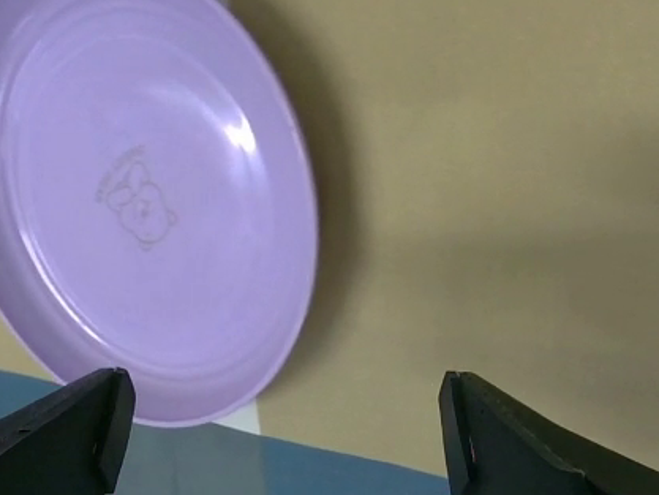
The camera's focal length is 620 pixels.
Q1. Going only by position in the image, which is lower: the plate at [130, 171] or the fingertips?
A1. the fingertips

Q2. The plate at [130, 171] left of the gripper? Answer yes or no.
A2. yes

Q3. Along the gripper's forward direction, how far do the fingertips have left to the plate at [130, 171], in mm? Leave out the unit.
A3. 141

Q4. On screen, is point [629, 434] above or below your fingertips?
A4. below

